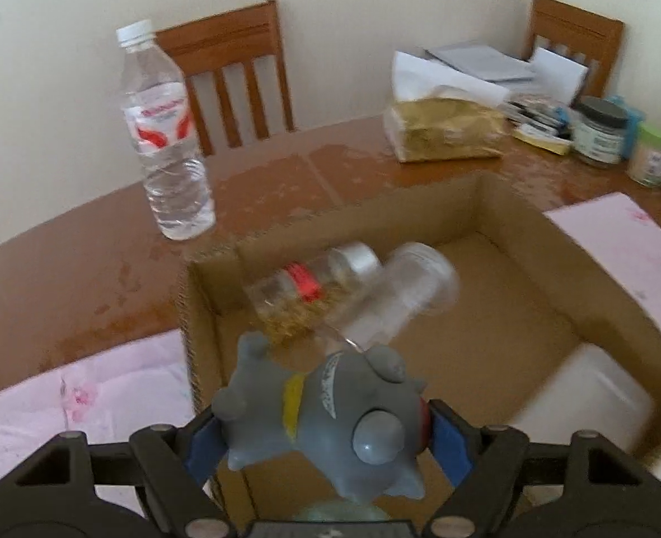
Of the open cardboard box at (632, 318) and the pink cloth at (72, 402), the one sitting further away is the pink cloth.
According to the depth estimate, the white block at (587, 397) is 0.183m from the camera.
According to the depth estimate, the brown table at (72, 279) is 0.385m from the camera.
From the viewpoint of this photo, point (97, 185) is 1.072m away.
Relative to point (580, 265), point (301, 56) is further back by 0.848m.
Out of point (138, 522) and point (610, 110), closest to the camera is point (138, 522).
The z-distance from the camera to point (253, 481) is 0.211m.
